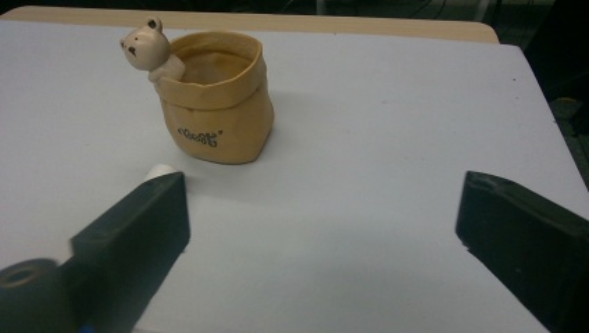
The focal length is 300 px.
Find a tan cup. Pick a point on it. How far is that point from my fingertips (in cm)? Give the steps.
Where the fingertips would meet: pixel (317, 189), depth: about 11.2 cm
Tan cup: pixel (217, 107), depth: about 19.2 cm
Ahead = object depth - fingertip depth = 19.2 - 11.2 = 8.0 cm
Right of the fingertips: about -5.8 cm
Down from the fingertips: about -4.6 cm
Distance = sqrt(ahead^2 + right^2 + down^2) = sqrt(8.0^2 + (-5.8)^2 + (-4.6)^2) = 10.9 cm
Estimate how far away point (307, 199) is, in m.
0.21
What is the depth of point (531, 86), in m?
0.28
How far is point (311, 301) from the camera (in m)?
0.17
